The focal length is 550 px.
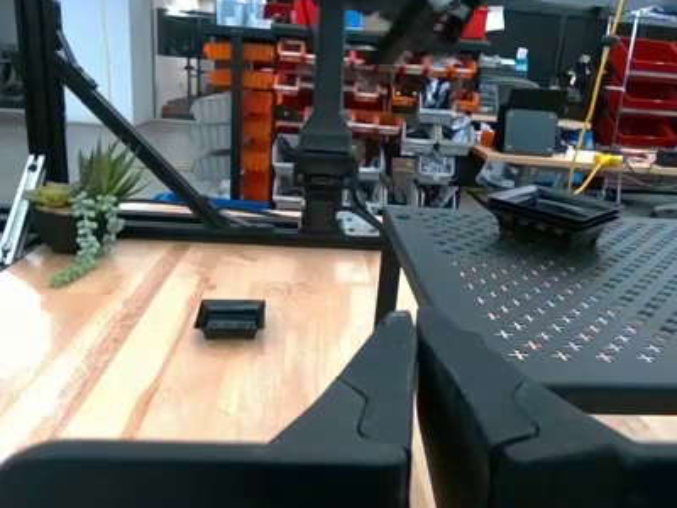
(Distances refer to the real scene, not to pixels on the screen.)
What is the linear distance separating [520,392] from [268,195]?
96.76 inches

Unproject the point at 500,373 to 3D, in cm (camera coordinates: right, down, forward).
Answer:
(2.2, 1.6, 7.5)

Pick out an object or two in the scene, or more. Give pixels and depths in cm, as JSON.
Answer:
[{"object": "small green plant", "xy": [90, 210], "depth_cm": 64.2}]

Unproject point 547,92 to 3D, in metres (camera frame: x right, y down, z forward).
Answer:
(0.865, -0.669, 2.229)

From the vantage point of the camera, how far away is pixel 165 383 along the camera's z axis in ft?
1.430

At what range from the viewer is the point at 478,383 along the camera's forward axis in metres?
0.072

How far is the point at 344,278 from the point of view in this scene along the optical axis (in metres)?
0.665

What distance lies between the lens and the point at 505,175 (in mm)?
2628

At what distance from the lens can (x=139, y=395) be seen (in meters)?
0.419

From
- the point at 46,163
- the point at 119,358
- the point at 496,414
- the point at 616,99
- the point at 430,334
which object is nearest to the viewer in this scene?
the point at 496,414

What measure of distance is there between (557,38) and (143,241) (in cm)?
352.7

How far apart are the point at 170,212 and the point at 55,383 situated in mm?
383

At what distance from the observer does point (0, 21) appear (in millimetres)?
3795

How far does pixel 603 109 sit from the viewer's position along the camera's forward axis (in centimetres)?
352.2

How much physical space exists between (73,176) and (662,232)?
0.674 m

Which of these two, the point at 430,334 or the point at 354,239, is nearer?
the point at 430,334

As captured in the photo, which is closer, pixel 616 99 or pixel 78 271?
pixel 78 271

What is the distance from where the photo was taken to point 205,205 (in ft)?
2.452
